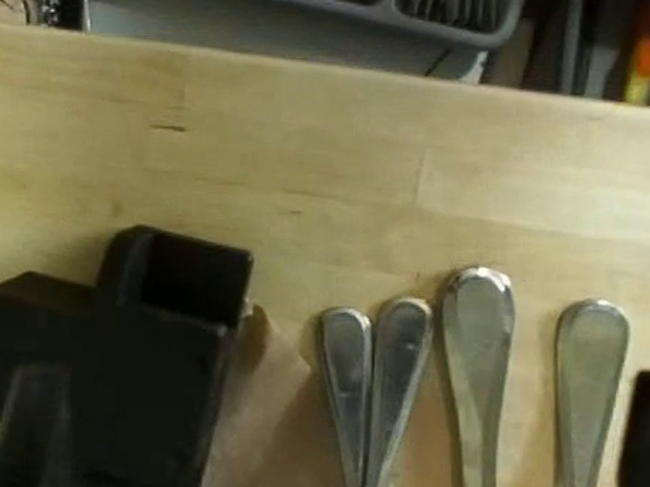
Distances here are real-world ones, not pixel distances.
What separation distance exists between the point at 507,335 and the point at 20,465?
278 millimetres

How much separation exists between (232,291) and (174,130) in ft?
0.206

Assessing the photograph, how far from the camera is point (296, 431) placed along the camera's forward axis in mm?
386

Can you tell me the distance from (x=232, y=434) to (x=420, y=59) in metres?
0.238

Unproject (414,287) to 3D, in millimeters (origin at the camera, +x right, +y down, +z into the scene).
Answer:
(31, 16, 383)

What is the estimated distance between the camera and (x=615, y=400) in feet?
1.262

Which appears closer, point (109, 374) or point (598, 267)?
point (109, 374)

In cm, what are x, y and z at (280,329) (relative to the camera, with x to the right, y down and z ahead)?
(-1.7, 3.2, 38.5)

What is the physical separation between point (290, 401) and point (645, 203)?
0.139 metres

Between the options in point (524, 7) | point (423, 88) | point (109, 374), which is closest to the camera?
point (109, 374)

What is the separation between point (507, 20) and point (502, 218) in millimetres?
161

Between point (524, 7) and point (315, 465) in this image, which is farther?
point (524, 7)

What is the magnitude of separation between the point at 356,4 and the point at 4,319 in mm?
257

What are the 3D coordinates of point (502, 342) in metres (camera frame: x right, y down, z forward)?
(0.061, 0.035, 0.381)

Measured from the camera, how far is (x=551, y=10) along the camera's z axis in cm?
51.9

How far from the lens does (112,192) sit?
37.9 cm

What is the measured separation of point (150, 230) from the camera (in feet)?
1.217

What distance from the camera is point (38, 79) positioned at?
1.226 feet

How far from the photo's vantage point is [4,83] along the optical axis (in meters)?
0.374

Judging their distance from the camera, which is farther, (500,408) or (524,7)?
(524,7)

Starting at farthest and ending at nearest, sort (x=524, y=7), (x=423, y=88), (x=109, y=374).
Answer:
(x=524, y=7) > (x=423, y=88) > (x=109, y=374)

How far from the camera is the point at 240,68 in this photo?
372 mm

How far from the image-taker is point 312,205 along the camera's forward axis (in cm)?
37.9
